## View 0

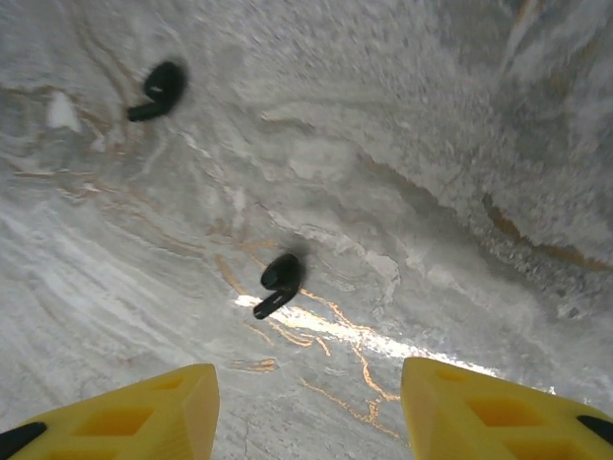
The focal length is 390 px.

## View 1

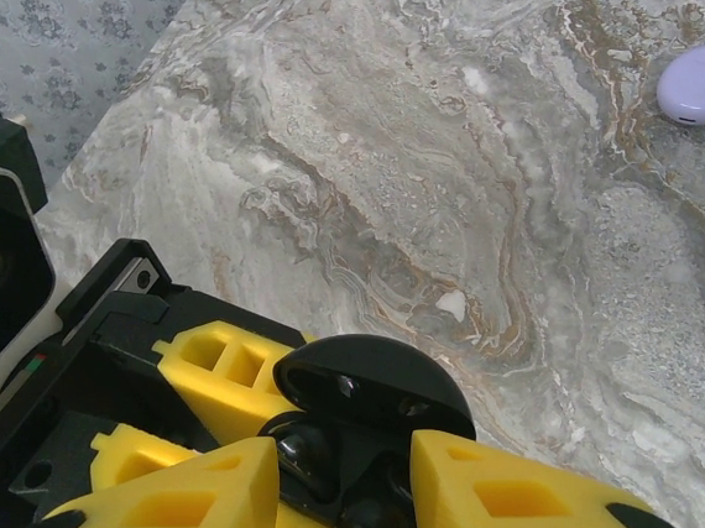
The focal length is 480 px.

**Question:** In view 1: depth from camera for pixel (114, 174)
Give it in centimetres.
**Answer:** about 54.9 cm

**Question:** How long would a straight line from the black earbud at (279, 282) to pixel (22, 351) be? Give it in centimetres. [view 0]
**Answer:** about 20.7 cm

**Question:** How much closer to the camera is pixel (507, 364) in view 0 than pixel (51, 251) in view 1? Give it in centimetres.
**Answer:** 42.9 cm

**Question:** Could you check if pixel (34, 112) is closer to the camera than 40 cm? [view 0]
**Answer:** yes

